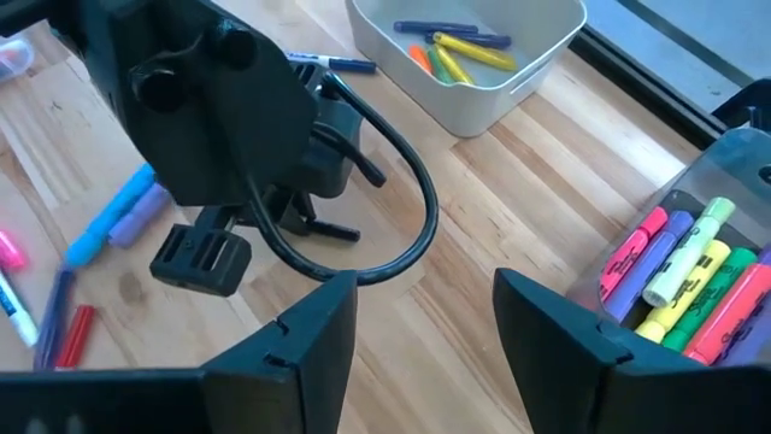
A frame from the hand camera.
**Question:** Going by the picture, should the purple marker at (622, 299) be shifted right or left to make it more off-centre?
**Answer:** right

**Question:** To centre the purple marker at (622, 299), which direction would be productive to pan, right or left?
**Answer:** right

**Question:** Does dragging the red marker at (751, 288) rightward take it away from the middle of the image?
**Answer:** yes

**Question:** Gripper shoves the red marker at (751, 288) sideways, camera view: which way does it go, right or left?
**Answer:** right

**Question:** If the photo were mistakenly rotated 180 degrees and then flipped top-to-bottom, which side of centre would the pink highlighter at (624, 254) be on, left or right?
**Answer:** left

